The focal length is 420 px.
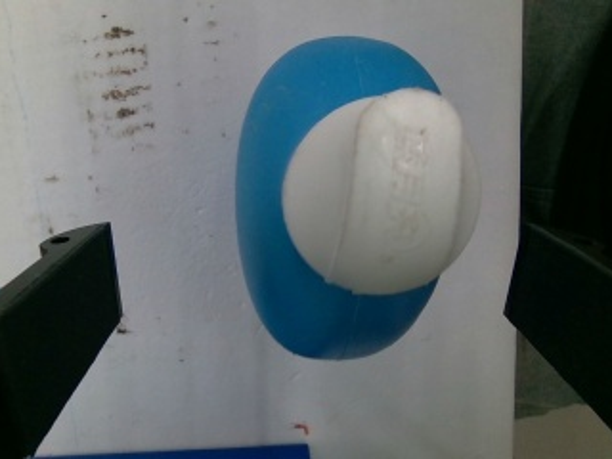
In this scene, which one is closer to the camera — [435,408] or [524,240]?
[524,240]

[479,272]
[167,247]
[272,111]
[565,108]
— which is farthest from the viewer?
[565,108]

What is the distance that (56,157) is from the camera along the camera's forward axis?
0.779 ft

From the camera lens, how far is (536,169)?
1.263ft

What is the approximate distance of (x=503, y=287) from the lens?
0.915 feet

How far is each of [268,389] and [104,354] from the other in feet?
0.356

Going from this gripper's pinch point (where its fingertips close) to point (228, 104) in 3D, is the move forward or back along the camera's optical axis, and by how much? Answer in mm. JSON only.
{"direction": "forward", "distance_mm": 130}

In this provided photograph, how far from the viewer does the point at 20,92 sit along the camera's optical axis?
23.0 centimetres

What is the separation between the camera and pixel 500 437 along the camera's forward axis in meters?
0.294

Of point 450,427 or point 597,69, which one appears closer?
point 450,427

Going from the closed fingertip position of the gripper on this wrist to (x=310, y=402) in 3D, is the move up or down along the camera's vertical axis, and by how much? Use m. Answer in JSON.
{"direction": "down", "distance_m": 0.107}

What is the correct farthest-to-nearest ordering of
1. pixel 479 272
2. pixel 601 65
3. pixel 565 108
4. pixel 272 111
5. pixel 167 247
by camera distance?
pixel 565 108 > pixel 601 65 > pixel 479 272 > pixel 167 247 > pixel 272 111

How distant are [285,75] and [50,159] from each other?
0.688 feet

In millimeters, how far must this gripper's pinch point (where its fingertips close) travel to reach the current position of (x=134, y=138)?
175

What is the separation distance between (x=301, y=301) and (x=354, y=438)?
0.229 metres

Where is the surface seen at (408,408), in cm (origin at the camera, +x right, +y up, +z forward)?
(6.8, -12.0, 28.4)

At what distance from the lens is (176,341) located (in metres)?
0.261

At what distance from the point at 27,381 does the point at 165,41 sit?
22.0 cm

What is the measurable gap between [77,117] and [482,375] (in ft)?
1.005

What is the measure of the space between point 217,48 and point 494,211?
19.7 cm

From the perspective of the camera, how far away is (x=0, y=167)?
235 mm

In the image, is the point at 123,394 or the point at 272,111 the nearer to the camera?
the point at 272,111

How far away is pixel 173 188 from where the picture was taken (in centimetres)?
24.7

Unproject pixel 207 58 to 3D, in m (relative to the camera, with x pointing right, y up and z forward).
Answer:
(-0.058, 0.100, 0.239)

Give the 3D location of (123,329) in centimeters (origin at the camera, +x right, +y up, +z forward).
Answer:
(-11.6, -6.4, 25.6)

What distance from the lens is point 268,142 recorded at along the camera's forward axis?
0.282ft

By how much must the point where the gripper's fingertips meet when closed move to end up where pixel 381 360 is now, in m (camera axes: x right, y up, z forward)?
(0.048, -0.079, 0.163)
